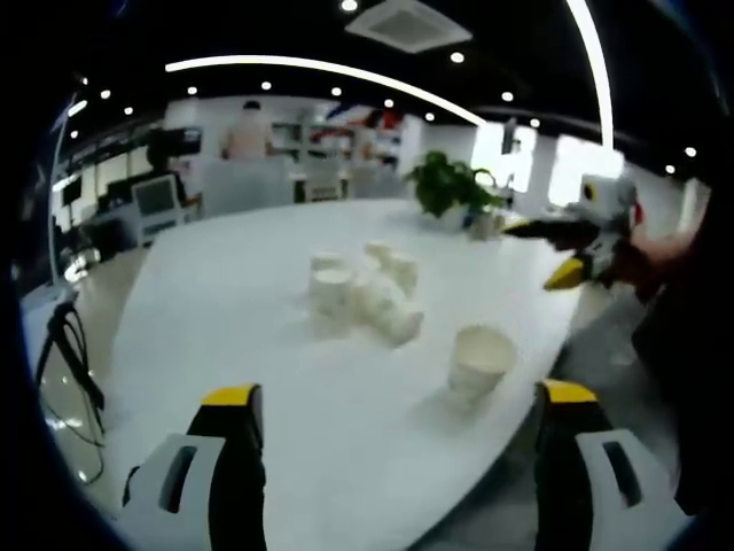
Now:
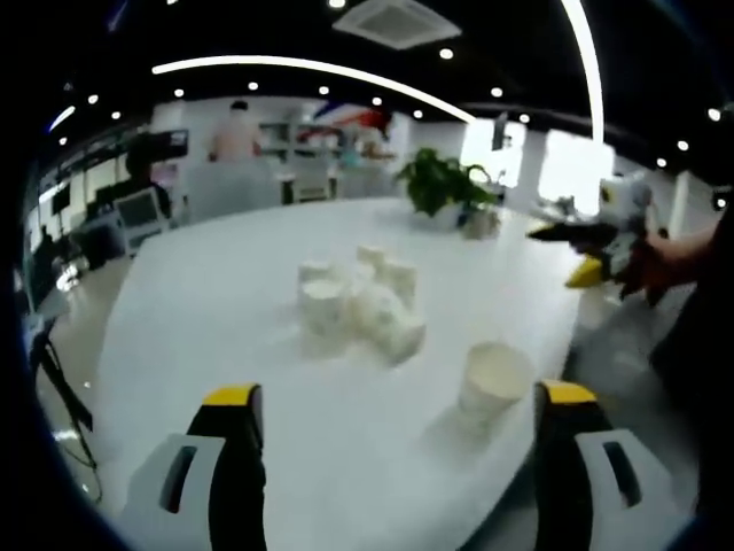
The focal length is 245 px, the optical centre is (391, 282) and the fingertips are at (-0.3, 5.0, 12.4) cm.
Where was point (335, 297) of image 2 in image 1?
[344, 283]
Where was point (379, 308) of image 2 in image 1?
[381, 296]
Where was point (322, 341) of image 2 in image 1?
[331, 323]
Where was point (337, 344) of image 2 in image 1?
[344, 327]
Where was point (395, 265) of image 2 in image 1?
[399, 259]
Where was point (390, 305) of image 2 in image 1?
[392, 294]
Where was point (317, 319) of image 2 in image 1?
[326, 304]
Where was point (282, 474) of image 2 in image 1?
[282, 461]
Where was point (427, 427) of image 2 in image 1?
[419, 406]
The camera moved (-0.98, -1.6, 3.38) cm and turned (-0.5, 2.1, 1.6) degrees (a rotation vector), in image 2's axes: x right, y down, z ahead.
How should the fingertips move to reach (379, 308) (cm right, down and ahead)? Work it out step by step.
Same point in image 1: (381, 296)
Lens distortion: small
With the camera's turn undone = (381, 296) rotated by (0.5, -2.1, -1.6) degrees = (372, 294)
Disparity in y = 294 − 308 = -14 px
Pixels from centre = 294 − 282 = 12 px
Depth = (focal length × move down − pixels from centre × move ahead) / disparity = (245 × (-1.6) − 12 × 3.38) / (-14) = (-392 − 40.56) / (-14) = -432.56 / (-14) = 30.9 cm
Right of the camera = (x − centre x) × depth / focal length = (379 − 391) × 30.9 / 245 = -1.5 cm
Down from the camera = (y − centre y) × depth / focal length = (308 − 282) × 30.9 / 245 = 3.3 cm
From the fingertips = (right, down, depth) − fingertips = (-1.5, 3.3, 30.9) − (-0.3, 5.0, 12.4) = (-1.2, -1.7, 18.5) cm
Between the fingers? no
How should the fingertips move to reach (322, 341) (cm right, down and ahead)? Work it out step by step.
Same point in image 1: (331, 323)
Lens distortion: small
With the camera's turn undone = (331, 323) rotated by (0.5, -2.1, -1.6) degrees = (323, 323)
Disparity in y = 323 − 341 = -18 px
Pixels from centre = 323 − 282 = 41 px
Depth = (focal length × move down − pixels from centre × move ahead) / disparity = (245 × (-1.6) − 41 × 3.38) / (-18) = (-392 − 138.58) / (-18) = -530.58 / (-18) = 29.5 cm
Right of the camera ≈ -8.7 cm
Down from the camera ≈ 7.5 cm
From the fingertips = (right, down, depth) − fingertips = (-8.7, 7.5, 29.5) − (-0.3, 5.0, 12.4) = (-8.4, 2.5, 17.1) cm
Between the fingers? no
